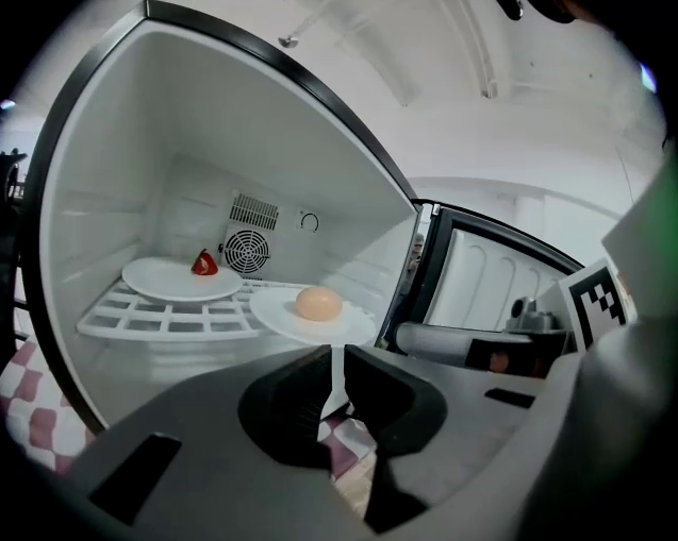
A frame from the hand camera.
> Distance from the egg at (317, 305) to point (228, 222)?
Approx. 216mm
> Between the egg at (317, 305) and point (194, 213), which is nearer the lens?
The egg at (317, 305)
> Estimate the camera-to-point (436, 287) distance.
Approx. 224mm
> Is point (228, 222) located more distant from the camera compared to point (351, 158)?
Yes
